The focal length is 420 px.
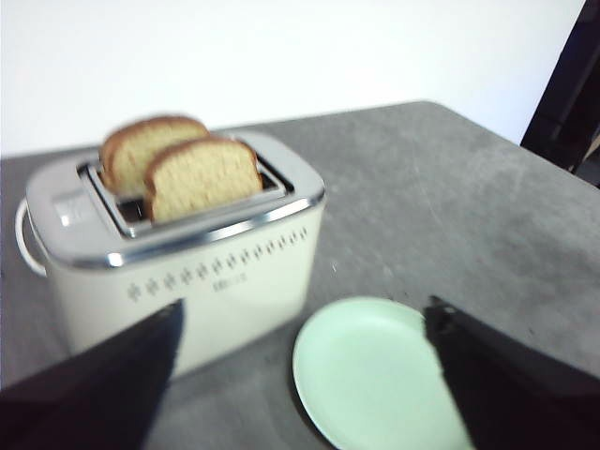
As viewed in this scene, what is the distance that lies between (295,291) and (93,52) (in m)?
0.517

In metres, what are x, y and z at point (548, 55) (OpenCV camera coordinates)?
(0.810, -0.570, 1.432)

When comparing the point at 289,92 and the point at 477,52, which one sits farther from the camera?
the point at 477,52

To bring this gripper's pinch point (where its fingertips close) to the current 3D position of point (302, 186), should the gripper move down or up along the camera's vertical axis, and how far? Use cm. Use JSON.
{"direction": "up", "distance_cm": 6.4}

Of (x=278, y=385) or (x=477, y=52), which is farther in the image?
(x=477, y=52)

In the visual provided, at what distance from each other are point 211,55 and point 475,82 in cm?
86.0

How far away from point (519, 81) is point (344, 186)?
3.314ft

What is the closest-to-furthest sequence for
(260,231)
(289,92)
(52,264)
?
1. (52,264)
2. (260,231)
3. (289,92)

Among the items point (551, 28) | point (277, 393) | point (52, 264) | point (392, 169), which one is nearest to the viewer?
point (52, 264)

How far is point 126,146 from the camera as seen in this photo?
356mm

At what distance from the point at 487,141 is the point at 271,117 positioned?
1.703 feet

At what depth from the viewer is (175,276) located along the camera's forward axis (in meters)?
0.334

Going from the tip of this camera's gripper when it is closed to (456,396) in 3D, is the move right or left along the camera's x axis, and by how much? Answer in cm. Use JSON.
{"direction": "right", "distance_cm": 4.1}

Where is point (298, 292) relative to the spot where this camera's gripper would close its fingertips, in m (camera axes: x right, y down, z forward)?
(-0.009, 0.046, 0.336)

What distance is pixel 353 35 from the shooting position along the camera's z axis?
36.79 inches

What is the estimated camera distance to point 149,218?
34.1 centimetres

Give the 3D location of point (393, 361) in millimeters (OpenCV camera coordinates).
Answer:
(97, 152, 478)

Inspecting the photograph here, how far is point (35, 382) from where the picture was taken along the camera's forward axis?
0.083 metres

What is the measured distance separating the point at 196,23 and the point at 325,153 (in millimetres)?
324

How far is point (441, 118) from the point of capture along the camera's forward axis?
108.8 centimetres

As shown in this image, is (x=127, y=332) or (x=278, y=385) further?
(x=278, y=385)

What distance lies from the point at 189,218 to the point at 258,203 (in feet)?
0.194

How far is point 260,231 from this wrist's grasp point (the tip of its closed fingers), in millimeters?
233

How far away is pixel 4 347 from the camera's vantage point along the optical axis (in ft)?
1.406

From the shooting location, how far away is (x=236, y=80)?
0.840 metres

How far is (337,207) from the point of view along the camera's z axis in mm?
706

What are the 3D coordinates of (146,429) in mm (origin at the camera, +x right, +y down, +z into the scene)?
(-41, 52, 109)
